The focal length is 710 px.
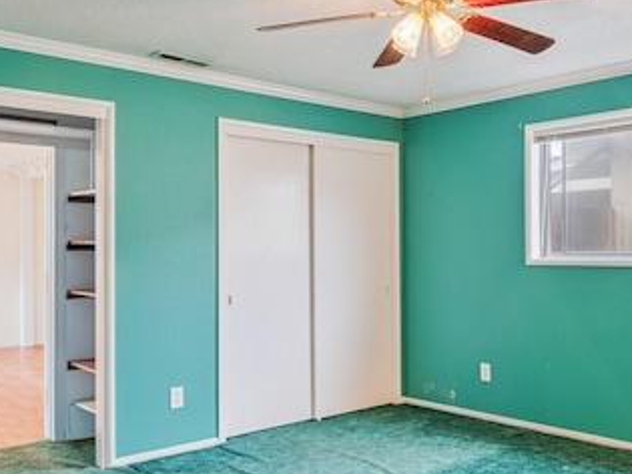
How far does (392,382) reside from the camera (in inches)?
215

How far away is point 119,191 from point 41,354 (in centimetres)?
547

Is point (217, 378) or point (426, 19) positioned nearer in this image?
point (426, 19)

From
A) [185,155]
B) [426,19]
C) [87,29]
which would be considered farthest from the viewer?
[185,155]

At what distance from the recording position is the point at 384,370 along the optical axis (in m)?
5.43

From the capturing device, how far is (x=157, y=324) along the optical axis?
4.30 meters

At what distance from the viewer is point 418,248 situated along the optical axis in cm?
541

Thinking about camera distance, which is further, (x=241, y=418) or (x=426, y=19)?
(x=241, y=418)

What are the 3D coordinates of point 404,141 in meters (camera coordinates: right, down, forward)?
(0.71, -0.75, 5.54)

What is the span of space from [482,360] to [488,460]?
1.09 m

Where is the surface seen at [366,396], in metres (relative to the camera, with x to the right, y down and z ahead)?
(0.39, 1.21, 5.31)

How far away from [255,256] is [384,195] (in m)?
1.21

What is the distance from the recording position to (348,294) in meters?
5.26

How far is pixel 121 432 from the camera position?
4.14 metres

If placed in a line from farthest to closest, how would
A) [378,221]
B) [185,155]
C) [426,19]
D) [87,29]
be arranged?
[378,221]
[185,155]
[87,29]
[426,19]

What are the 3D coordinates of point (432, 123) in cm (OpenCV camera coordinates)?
(89, -85, 530)

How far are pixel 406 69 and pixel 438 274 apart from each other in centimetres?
165

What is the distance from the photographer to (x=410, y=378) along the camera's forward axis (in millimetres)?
5441

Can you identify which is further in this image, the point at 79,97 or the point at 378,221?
the point at 378,221

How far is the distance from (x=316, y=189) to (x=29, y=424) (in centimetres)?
259

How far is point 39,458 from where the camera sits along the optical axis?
432 cm

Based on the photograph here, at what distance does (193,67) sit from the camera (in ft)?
14.3

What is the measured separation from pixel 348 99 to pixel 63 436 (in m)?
2.96
